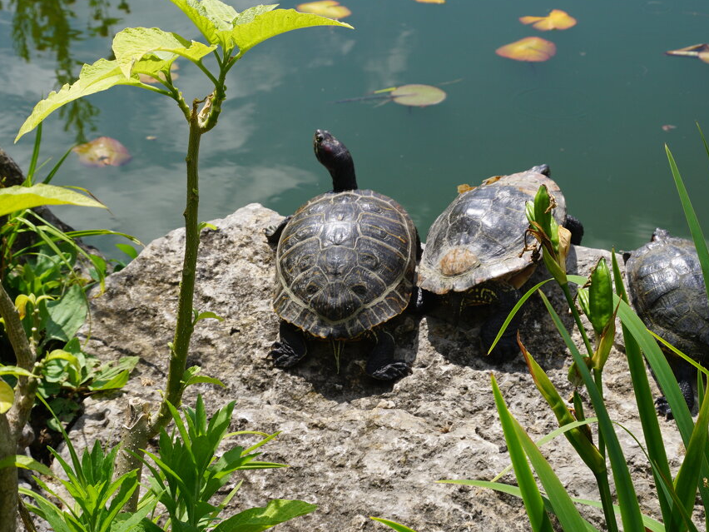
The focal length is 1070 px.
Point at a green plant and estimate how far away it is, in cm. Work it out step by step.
Pixel: (197, 116)
Opposite edges: (133, 464), (193, 0)
Span in pixels = sqrt((193 - 133)**2 + (464 - 0)**2) = 468 px
True span ~ 50.0 cm
Distance = focal length * true span / span in pixels = 1070 * 50.0 / 468 = 114.3 cm
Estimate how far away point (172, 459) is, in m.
1.419
